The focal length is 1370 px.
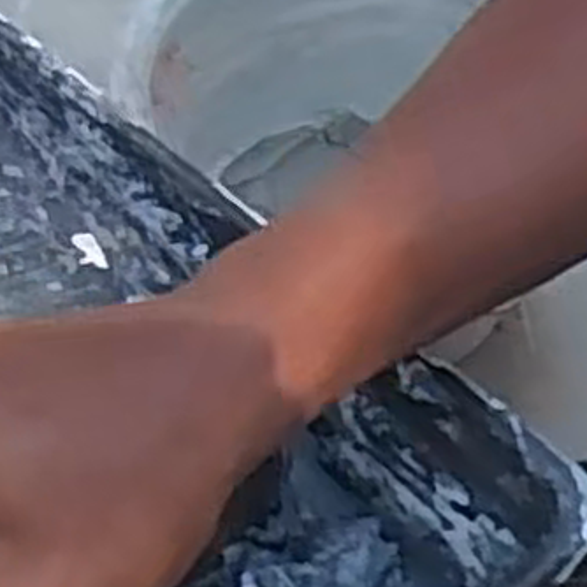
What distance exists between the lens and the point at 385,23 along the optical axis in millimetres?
746

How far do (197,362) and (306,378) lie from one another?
0.024 metres

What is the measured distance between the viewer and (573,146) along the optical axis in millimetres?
316

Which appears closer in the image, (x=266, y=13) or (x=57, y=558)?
(x=57, y=558)

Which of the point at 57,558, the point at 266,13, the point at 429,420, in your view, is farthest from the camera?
the point at 266,13

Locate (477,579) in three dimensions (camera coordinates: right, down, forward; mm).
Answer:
(50, 78, 379)

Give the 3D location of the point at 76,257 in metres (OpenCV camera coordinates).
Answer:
(-0.068, -0.011, 0.426)

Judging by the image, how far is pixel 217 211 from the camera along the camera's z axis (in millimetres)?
390

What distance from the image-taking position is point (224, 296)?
30.1cm

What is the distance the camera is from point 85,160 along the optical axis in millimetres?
424

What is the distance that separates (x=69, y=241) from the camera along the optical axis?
0.429 m

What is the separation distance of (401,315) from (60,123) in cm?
16.8

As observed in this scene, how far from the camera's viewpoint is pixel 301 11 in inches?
28.87

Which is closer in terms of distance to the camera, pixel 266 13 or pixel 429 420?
pixel 429 420

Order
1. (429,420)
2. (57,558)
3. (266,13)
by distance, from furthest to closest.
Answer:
1. (266,13)
2. (429,420)
3. (57,558)

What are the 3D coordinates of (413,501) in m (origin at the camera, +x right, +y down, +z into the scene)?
(0.033, 0.057, 0.382)

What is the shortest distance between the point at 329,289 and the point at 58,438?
6.6cm

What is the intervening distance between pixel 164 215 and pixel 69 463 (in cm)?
13.9

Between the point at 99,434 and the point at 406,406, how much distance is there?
0.349 feet

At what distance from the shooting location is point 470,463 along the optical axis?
1.171 feet

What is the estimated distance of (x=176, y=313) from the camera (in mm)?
300

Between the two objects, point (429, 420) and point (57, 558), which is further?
point (429, 420)

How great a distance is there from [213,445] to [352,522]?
117 millimetres
